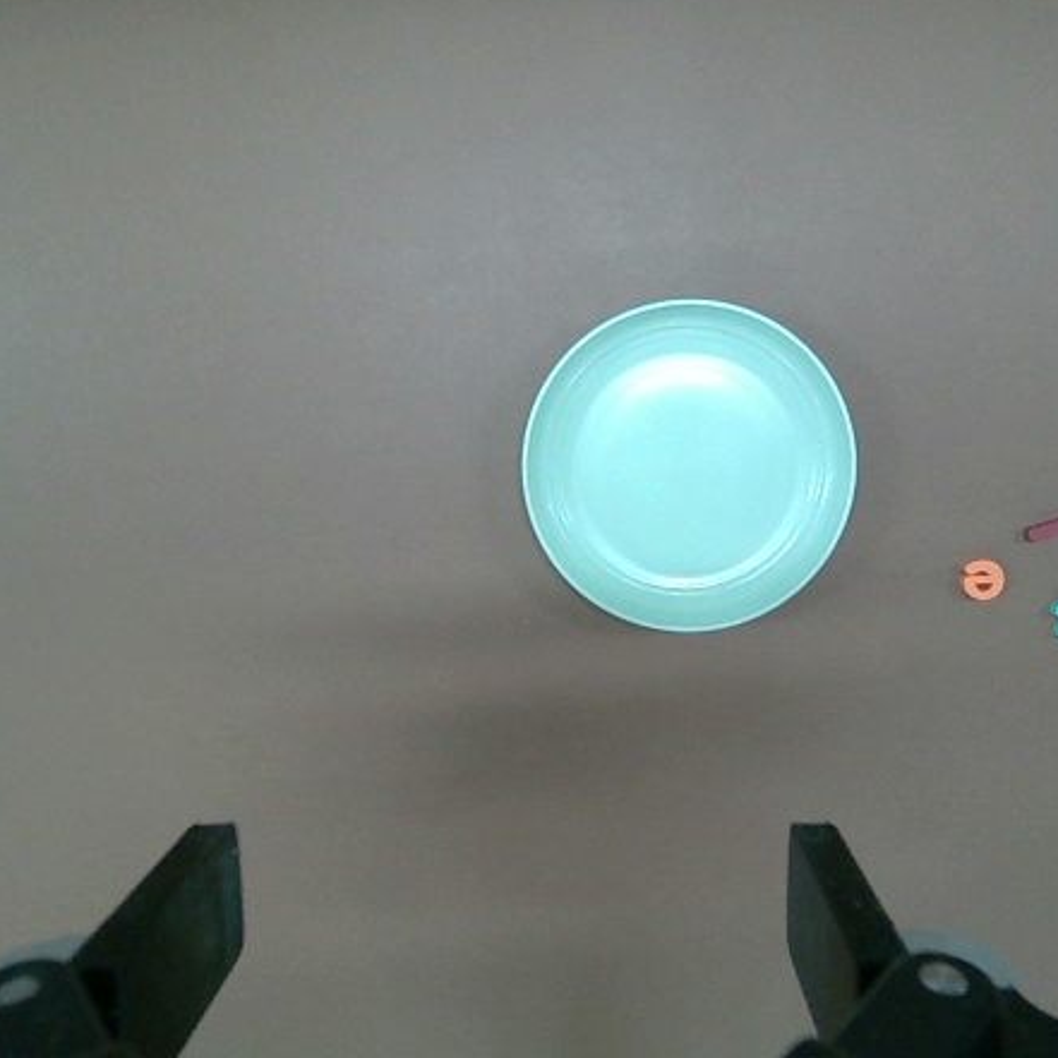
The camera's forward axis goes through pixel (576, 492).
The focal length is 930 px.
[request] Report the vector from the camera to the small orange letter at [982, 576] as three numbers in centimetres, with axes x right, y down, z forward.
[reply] (25.2, 5.2, 57.5)
